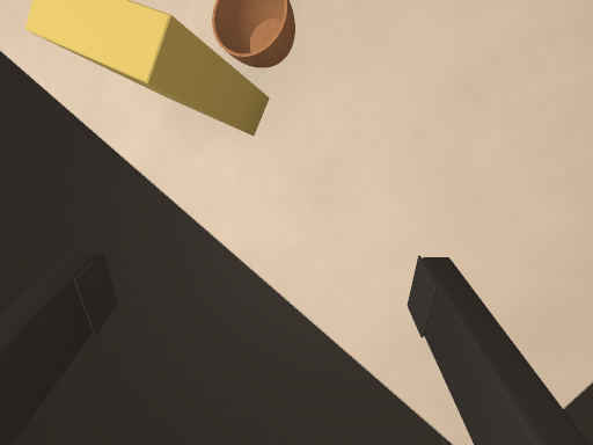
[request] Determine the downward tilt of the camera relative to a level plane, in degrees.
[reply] 72 deg.
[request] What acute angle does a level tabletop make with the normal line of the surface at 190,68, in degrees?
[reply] 0 deg.
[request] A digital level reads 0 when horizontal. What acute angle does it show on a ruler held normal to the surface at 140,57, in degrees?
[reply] 90 deg.
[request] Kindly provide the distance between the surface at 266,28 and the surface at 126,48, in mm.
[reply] 154 millimetres.
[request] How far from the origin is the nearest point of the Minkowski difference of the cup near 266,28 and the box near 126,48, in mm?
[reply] 13 millimetres.
